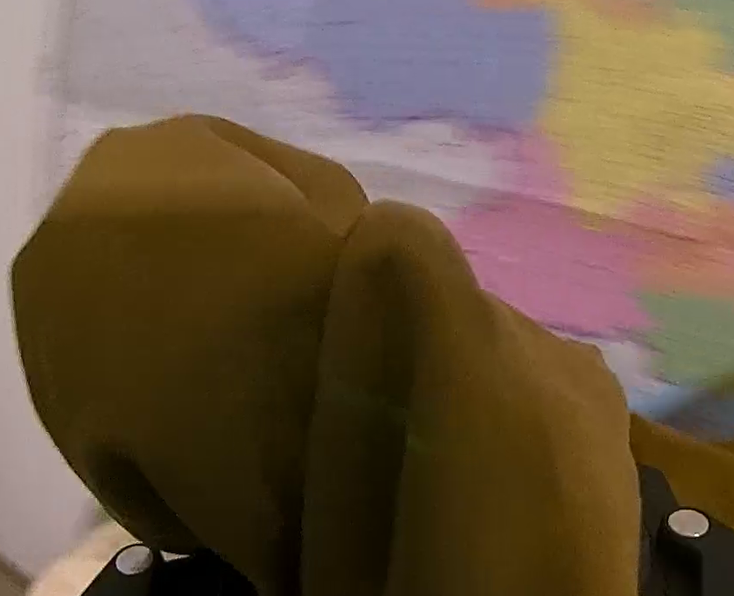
Measured from the camera, the spot at pixel [494, 141] is 282 mm away.
The distance from the camera to the spot at pixel [627, 326] is 302 mm.
The estimated depth of the spot at pixel [606, 76] from the camera is 246 mm.
In this image, the depth of the spot at pixel [507, 31] is roughly 253 mm.
The range from the camera to the spot at pixel [487, 182] is 293 mm.
The spot at pixel [500, 92] lies at roughly 269 mm from the camera.
